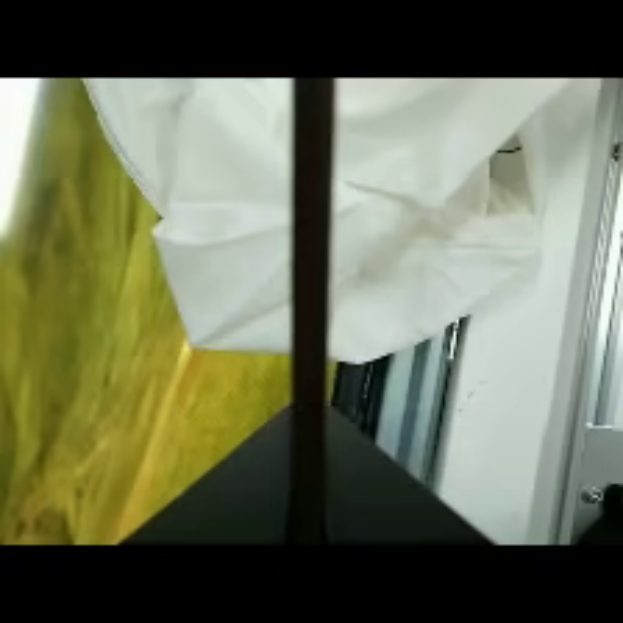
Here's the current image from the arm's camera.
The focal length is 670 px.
- From the camera, how far is point (276, 404)?
(A) 65.6 cm
(B) 41.4 cm
- B
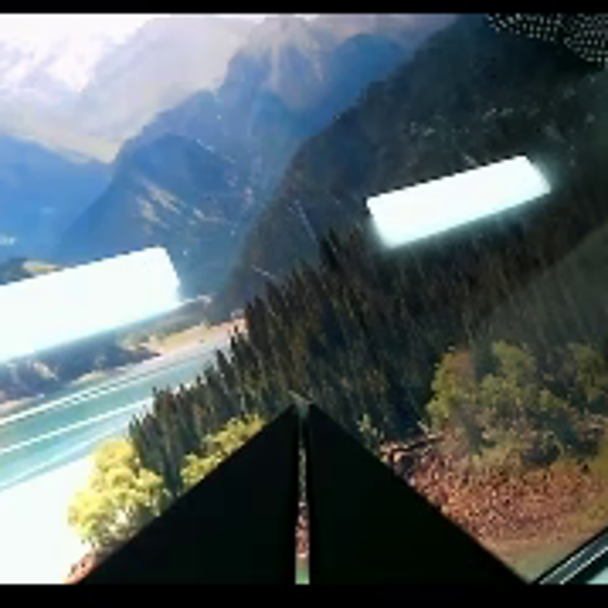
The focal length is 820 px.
- From the camera, how far is point (239, 263)?
(A) 73.2 cm
(B) 113.1 cm
- A
